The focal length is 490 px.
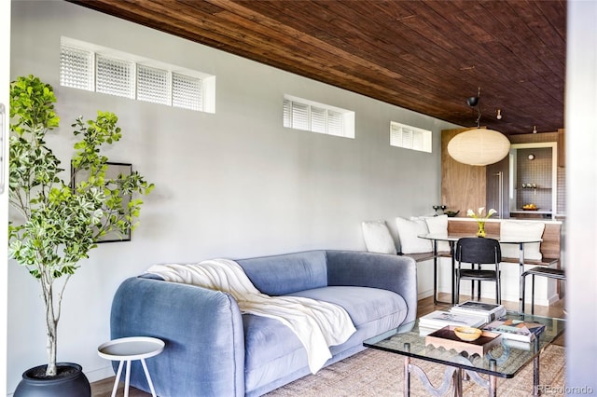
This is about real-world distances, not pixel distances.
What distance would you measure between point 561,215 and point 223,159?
5.80 metres

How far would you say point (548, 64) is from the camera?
175 inches

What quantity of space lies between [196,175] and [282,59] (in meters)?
1.36

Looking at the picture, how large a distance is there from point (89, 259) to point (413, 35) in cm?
283

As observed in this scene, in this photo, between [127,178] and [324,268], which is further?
[324,268]

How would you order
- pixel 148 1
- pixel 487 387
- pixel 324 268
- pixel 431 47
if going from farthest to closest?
pixel 324 268
pixel 431 47
pixel 148 1
pixel 487 387

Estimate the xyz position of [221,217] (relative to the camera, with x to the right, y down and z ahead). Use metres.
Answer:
(-0.65, 0.16, 4.10)

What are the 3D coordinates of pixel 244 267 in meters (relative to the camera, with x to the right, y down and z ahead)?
(-0.44, 0.57, 3.96)

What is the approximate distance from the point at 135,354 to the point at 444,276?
4.94m

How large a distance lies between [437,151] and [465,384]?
4.98 m

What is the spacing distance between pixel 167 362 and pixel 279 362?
2.18ft

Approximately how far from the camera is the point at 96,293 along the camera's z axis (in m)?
3.23

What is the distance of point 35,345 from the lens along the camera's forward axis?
2959 millimetres

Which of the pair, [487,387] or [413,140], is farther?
[413,140]

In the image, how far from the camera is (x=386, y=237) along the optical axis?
591 centimetres

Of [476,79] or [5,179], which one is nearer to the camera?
[5,179]

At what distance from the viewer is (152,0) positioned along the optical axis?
3.11m

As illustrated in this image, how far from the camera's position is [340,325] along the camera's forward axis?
3428mm

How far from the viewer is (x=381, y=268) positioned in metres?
4.41

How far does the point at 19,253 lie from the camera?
7.89 ft

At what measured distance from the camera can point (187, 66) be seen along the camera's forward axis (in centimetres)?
386

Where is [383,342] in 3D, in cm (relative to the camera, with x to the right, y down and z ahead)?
(48, 82, 275)

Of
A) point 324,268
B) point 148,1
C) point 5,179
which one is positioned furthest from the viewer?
point 324,268
